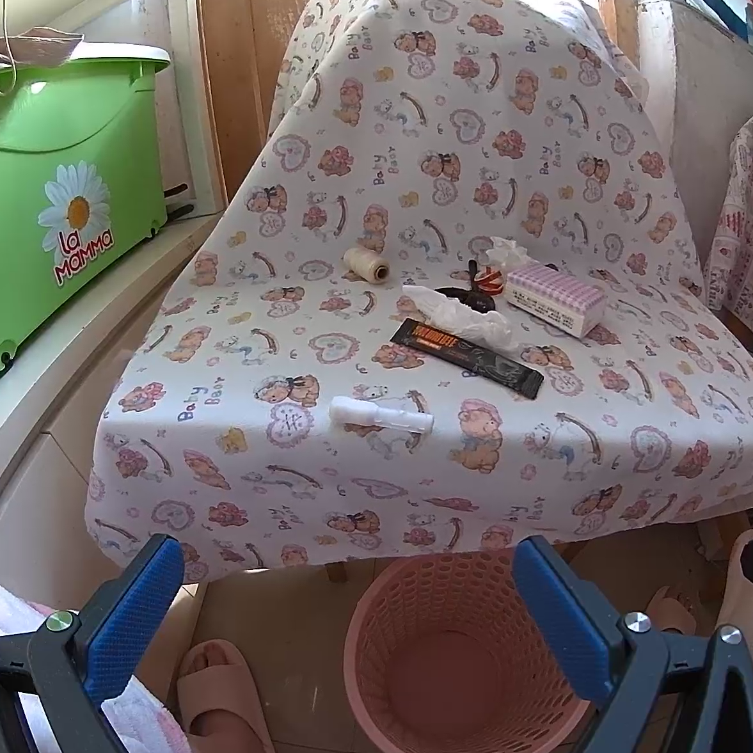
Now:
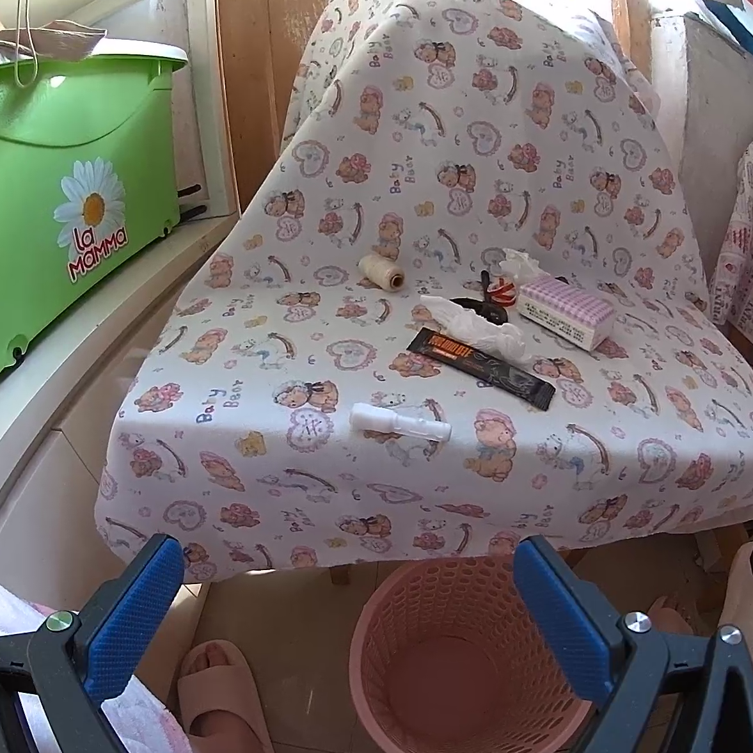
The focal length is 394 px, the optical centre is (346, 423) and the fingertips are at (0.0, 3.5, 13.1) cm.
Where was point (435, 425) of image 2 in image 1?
[417, 417]
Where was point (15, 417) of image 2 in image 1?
[4, 421]
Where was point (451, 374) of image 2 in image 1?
[435, 365]
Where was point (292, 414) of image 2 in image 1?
[272, 410]
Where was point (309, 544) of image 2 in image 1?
[299, 542]
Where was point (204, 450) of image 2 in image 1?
[187, 448]
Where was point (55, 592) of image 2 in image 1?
[50, 591]
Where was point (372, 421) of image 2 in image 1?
[352, 414]
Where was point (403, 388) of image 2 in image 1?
[386, 380]
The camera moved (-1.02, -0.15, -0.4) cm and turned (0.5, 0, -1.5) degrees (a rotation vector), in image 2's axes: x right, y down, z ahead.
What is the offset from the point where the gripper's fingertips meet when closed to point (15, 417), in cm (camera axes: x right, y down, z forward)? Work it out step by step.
Match in image 1: (4, 421)
Lens distortion: too large to triangulate
Estimated depth ≈ 20.1 cm
Right of the camera ≈ -22.9 cm
Down from the camera ≈ -0.4 cm
From the fingertips = (right, down, depth) − fingertips = (-22.9, -0.4, 20.1) − (0.0, 3.5, 13.1) = (-22.9, -3.9, 7.0) cm
Would closing now pinch that exact spot? no
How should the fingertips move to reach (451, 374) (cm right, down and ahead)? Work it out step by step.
Match in image 1: (435, 365)
Lens distortion: small
Corrected for the turn = (435, 365) rotated by (-0.5, 0, 1.5) degrees = (436, 371)
Shift in x = 436 − 451 = -15 px
Pixels from centre = 436 − 346 = 90 px
Depth = (focal length × move right − pixels from centre × move ahead) ÷ shift = (394 × (-1.02) − 90 × (-0.4)) ÷ (-15) = (-401.88 − (-36)) ÷ (-15) = -365.88 ÷ (-15) = 24.4 cm
Right of the camera ≈ 6.7 cm
Down from the camera ≈ -3.1 cm
From the fingertips = (right, down, depth) − fingertips = (6.7, -3.1, 24.4) − (0.0, 3.5, 13.1) = (6.7, -6.6, 11.3) cm
Would closing now pinch that exact spot? no
